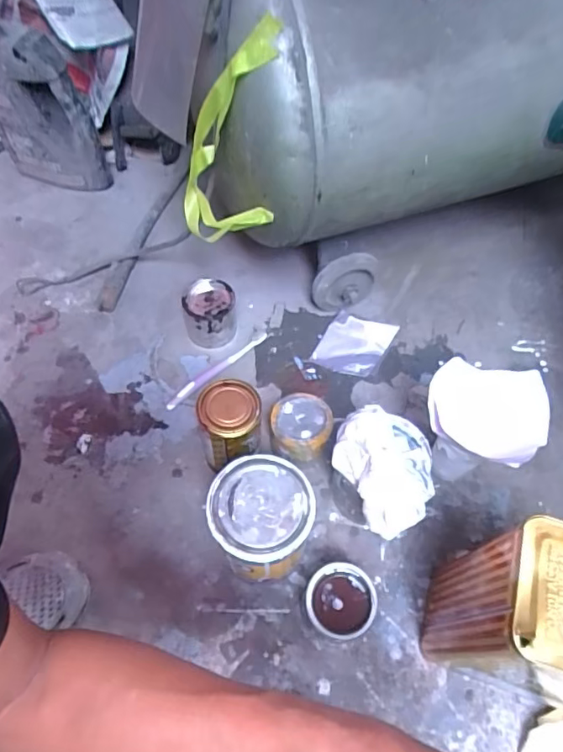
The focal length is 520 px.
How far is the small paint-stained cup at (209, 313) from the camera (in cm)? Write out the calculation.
Endpoints: (209, 278), (209, 349)
Real span: about 10.4 cm
Span in the image = 349 - 278 = 71 px
Distance = focal length * real span / span in the image = 520 * 10.4 / 71 = 76.2 cm
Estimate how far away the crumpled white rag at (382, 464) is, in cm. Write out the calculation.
Endpoints: (353, 412), (419, 522)
Real span: about 13.9 cm
Span in the image = sqrt((419 - 353)^2 + (522 - 412)^2) = 128 px
Distance = focal length * real span / span in the image = 520 * 13.9 / 128 = 56.5 cm
